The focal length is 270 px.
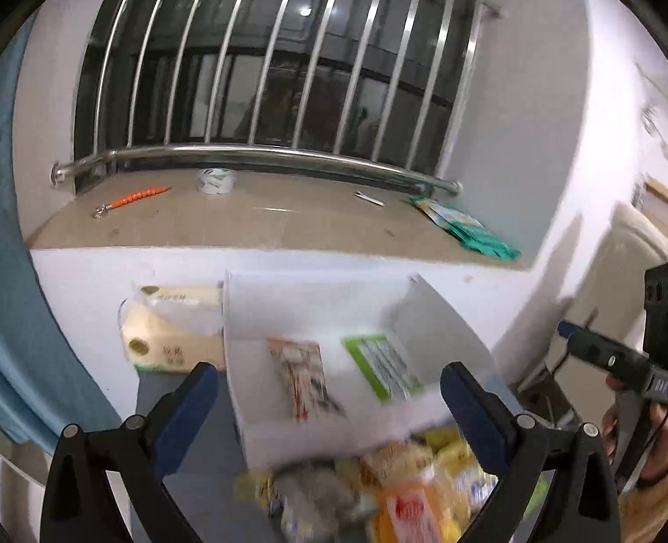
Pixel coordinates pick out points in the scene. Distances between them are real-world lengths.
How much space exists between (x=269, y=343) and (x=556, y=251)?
32.57 inches

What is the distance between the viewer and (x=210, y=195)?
1.753 ft

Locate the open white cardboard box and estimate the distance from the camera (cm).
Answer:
[319, 302], 37.4 cm

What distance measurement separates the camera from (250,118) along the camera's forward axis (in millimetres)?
640

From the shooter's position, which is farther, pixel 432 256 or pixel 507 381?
pixel 507 381

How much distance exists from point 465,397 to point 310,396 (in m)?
0.212

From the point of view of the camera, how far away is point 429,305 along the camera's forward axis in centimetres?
38.2

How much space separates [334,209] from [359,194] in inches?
7.48

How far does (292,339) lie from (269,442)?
21.2 centimetres

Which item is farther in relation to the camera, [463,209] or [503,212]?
[463,209]

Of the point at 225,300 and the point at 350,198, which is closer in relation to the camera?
the point at 225,300

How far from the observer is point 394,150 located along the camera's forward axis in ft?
2.695

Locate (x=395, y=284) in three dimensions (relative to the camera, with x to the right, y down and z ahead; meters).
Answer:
(0.094, 0.019, 0.408)

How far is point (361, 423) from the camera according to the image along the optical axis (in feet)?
0.645

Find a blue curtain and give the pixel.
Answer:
[3, 289]

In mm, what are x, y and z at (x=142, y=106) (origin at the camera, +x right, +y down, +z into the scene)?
(-541, -484, 517)

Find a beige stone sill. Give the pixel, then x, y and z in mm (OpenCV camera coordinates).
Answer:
[248, 219], at (-151, -94, 460)

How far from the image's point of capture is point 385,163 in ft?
2.744

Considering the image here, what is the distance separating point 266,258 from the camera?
0.382 meters

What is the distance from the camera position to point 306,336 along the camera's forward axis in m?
0.393
